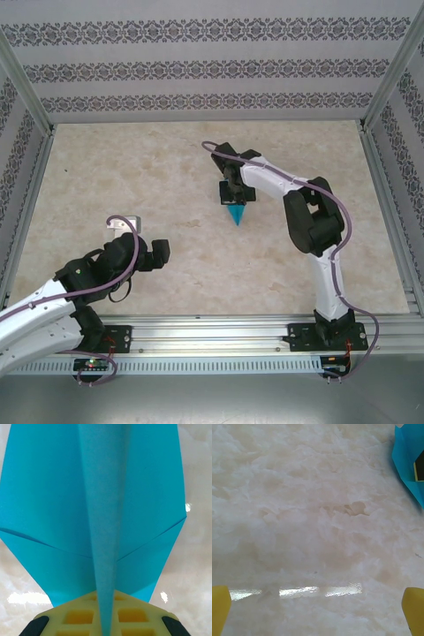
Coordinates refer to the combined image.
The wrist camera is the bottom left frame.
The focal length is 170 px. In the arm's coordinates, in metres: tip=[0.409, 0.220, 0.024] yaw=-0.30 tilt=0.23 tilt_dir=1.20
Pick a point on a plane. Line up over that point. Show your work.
Plane: pixel (52, 503)
Spot straight below the gripper: (105, 585)
Gap right in the picture ~ -0.029 m
Gap up in the picture ~ 0.050 m
Picture right, in the arm's axes = (cos(yaw), sin(yaw)) = (cos(-0.30), sin(-0.30)) = (0.955, -0.296)
Picture up, in the arm's axes = (-sin(yaw), cos(yaw)) = (0.296, 0.955)
Move = gap right * picture right + gap up * picture up = -0.029 * (0.955, -0.296) + 0.050 * (0.296, 0.955) = (-0.013, 0.056) m
Goal = tip + move = (0.409, 0.220) + (-0.013, 0.056) = (0.396, 0.276) m
Length of the move = sqrt((-0.013)**2 + 0.056**2) = 0.057 m
Lined up to begin with (within 0.02 m)? 0.057 >= 0.02, so no
